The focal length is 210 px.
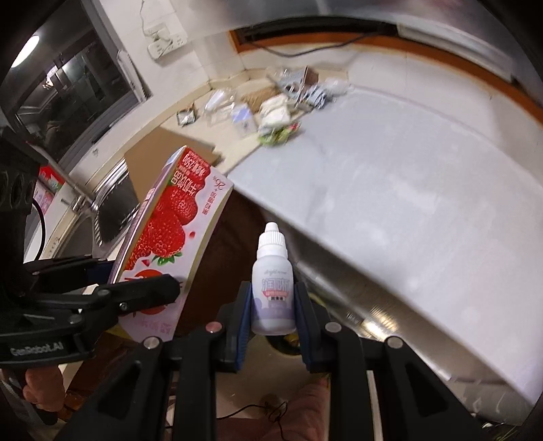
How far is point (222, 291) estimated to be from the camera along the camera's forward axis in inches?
19.92

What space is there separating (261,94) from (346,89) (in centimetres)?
19.1

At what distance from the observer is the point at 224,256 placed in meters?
0.44

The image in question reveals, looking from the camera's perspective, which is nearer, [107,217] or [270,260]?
[270,260]

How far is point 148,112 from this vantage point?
0.57 meters

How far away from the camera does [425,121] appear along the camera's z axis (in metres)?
0.27

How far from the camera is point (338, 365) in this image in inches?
2.18

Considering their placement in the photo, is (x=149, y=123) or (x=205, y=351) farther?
(x=149, y=123)

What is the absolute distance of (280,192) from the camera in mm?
266

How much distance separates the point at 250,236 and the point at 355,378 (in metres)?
0.43

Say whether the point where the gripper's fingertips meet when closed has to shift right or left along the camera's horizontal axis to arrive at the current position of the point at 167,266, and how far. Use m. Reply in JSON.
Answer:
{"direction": "left", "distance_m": 0.075}

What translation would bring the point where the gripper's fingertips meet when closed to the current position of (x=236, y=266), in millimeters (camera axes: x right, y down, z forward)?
(-89, 44, 363)

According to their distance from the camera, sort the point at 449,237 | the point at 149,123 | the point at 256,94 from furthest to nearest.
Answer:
the point at 149,123 → the point at 256,94 → the point at 449,237

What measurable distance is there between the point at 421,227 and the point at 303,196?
5.79 inches

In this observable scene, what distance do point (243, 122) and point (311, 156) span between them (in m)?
0.14

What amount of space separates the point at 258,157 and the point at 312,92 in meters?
0.20

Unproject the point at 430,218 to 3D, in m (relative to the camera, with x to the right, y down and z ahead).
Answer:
(0.181, -0.017, 0.188)

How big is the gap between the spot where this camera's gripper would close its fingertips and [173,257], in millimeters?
74

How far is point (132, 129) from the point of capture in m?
0.56

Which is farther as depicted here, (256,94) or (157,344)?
(256,94)

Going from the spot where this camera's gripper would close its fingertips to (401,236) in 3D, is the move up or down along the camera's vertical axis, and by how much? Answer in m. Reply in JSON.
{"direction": "up", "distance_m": 0.033}

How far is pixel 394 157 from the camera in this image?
246mm

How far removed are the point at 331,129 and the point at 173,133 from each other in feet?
1.43

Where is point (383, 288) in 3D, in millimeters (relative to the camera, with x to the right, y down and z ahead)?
(107, 53, 176)

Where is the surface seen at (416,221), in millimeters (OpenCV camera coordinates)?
(161, -14, 192)

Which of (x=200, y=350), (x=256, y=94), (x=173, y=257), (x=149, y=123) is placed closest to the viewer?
(x=200, y=350)

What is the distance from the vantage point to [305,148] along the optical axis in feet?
0.98
